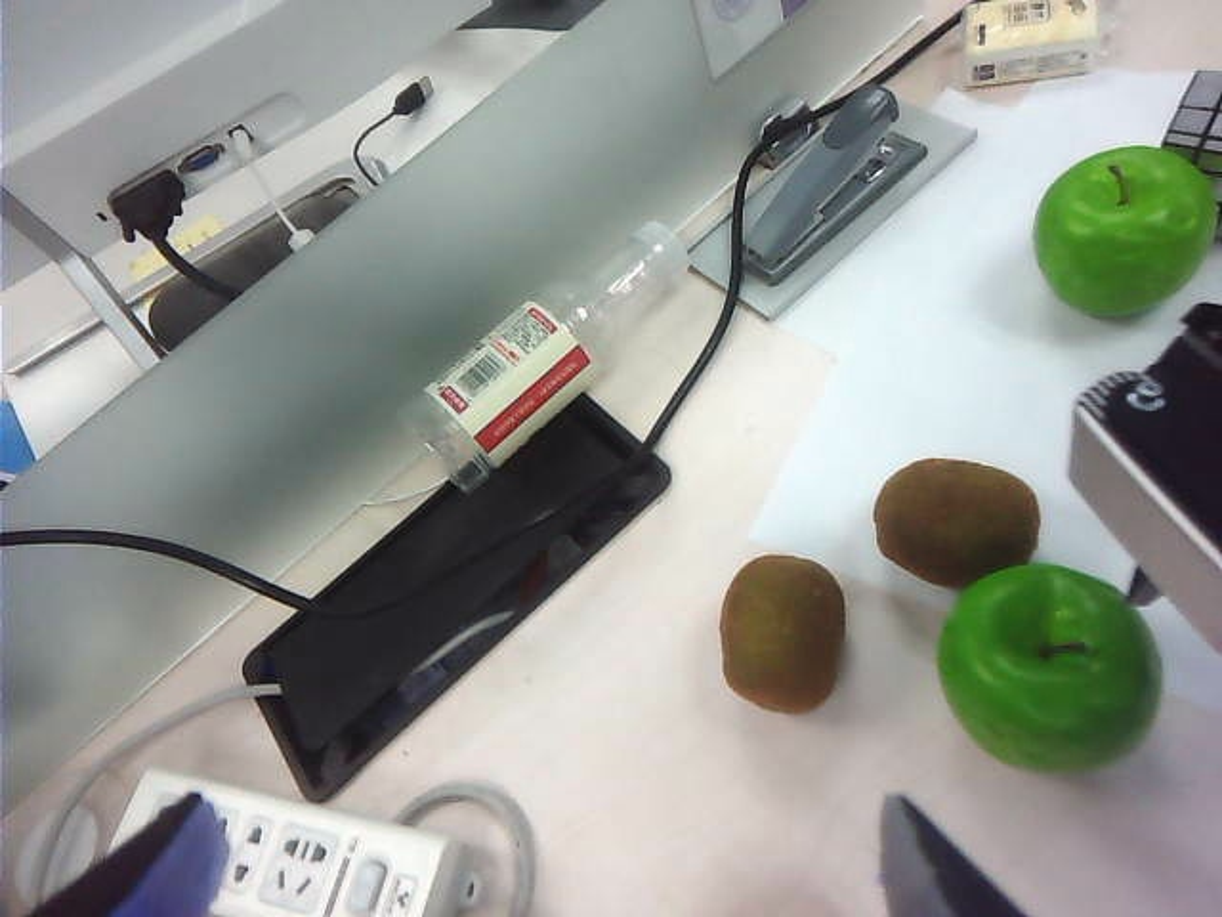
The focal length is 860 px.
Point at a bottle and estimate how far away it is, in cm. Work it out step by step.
Pixel: (541, 358)
Edge pixels: (434, 452), (673, 236)
Size in pixels = sqrt((673 - 434)**2 + (452 - 236)**2) = 322 px
True size ~ 19.8 cm
Distance from the camera = focal length * true size / size in pixels = 860 * 19.8 / 322 = 52.9 cm
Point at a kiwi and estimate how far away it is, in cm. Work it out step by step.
Pixel: (957, 520)
Edge pixels: (945, 586), (966, 462)
Size in pixels = sqrt((966 - 945)**2 + (586 - 462)**2) = 126 px
True size ~ 5.8 cm
Distance from the camera = focal length * true size / size in pixels = 860 * 5.8 / 126 = 39.6 cm
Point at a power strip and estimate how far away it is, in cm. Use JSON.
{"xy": [302, 858], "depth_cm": 40.6}
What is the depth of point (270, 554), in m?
0.543
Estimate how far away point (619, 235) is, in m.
0.564
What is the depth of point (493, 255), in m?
0.511
